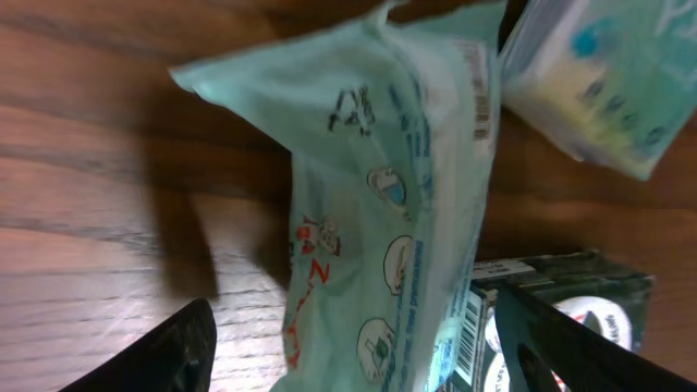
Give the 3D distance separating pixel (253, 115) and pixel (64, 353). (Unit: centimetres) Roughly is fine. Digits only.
8
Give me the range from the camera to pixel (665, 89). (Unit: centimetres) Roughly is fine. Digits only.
8
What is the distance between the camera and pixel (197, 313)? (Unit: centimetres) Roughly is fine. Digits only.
8
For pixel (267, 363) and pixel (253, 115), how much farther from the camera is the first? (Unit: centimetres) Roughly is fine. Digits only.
2
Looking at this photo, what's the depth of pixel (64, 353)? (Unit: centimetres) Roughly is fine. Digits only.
10
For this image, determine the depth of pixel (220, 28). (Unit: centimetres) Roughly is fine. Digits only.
9
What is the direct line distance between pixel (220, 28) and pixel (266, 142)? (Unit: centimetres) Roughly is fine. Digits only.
3
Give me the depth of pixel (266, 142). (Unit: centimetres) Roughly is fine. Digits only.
10
